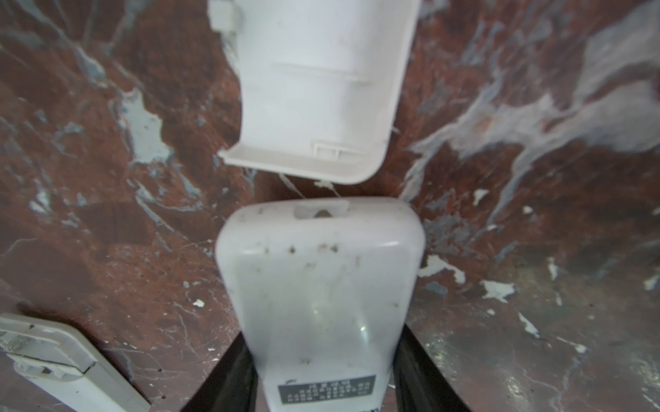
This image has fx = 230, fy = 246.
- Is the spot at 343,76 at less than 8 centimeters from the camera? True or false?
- True
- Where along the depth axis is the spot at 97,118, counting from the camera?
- 6.9 centimeters
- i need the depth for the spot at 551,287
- 7.7 centimeters
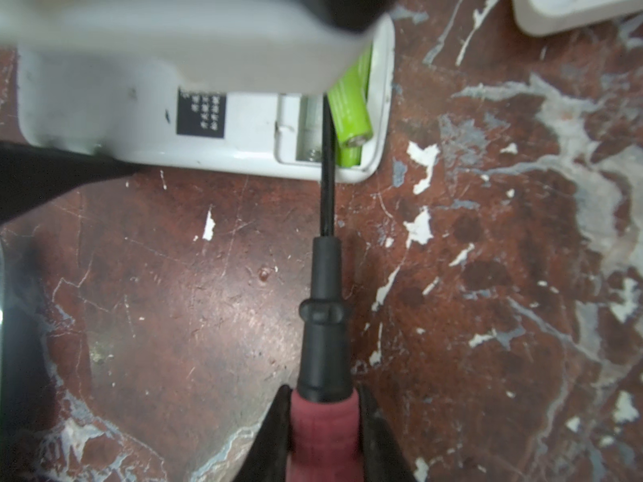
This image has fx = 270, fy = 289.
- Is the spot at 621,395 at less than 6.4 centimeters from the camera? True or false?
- False
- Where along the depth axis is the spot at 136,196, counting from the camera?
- 12.0 centimeters
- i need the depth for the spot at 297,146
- 9.2 centimeters
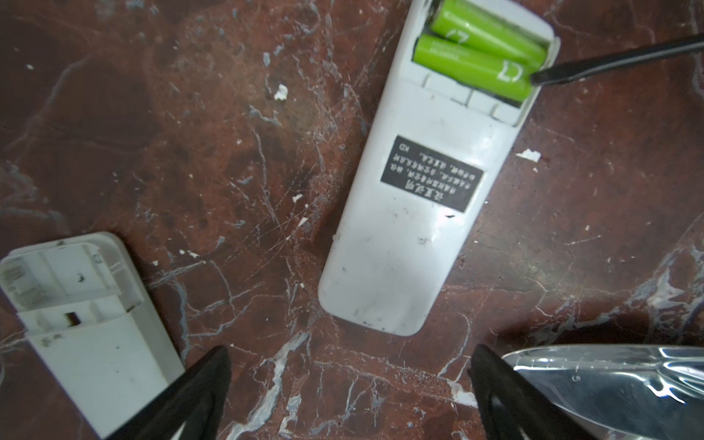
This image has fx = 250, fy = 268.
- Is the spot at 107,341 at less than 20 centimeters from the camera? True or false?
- True
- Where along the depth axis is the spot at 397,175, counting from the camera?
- 9.9 centimeters
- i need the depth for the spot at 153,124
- 10.7 centimeters
